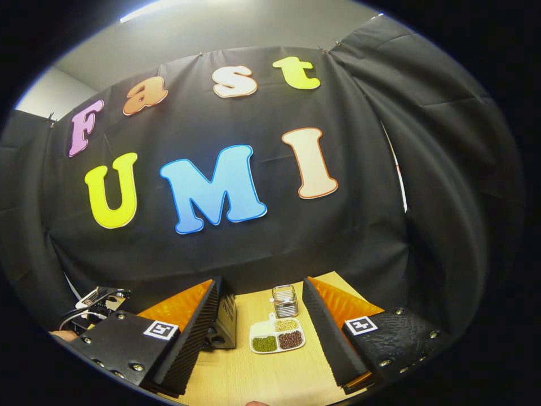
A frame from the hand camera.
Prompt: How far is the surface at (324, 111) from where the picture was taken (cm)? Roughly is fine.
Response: approximately 67 cm

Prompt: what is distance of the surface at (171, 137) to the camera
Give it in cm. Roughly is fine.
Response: approximately 55 cm

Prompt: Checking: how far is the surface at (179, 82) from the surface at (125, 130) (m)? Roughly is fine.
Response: approximately 0.33 m

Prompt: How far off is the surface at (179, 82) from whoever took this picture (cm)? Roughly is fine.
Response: approximately 54 cm

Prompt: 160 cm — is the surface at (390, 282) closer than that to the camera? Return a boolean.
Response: true

